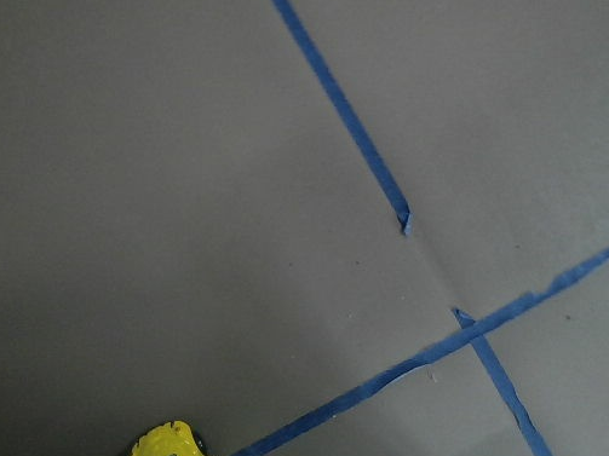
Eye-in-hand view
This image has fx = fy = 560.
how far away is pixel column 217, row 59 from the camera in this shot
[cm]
Roughly 37.1 centimeters from the viewpoint.
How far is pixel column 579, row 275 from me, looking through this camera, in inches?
I'd say 13.8 inches.
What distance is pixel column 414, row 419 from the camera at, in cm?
That's 34.8 centimeters.
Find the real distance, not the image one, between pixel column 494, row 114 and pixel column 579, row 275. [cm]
I'd say 11.6 centimeters.
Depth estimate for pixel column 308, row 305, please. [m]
The camera is 0.357 meters from pixel column 308, row 305.
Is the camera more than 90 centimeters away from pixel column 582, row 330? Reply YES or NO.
NO.
